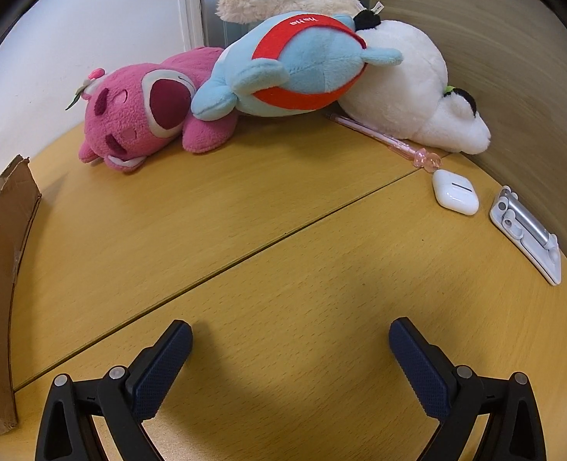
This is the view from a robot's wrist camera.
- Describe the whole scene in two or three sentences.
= A wooden surface has several plush toys piled along its back edge, including a pink one, a light blue one and a white one. A small white case and a metal clip-like object lie to the right, with part of a cardboard box at the left edge. Two dark gripper fingers with blue pads reach in from the bottom.
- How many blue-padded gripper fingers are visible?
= Two fingers
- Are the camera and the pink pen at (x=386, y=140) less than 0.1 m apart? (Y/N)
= N
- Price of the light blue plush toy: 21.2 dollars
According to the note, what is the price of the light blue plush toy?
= The light blue plush toy costs 21.2 dollars.
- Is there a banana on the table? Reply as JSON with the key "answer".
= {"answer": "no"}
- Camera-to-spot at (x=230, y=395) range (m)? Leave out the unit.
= 0.088
